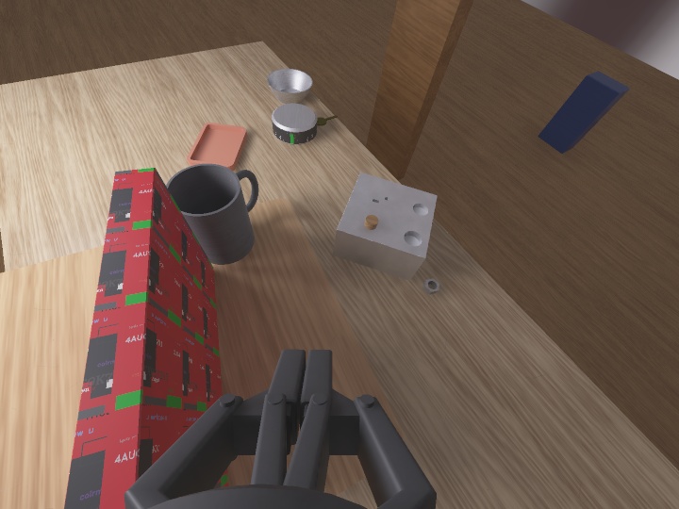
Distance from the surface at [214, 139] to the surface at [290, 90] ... 22.3 cm
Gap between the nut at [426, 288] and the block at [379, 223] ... 2.1 cm
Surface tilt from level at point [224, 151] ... 0 deg
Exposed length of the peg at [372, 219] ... 1.1 cm
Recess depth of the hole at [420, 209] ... 0.7 cm
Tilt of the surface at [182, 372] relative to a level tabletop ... 90 deg
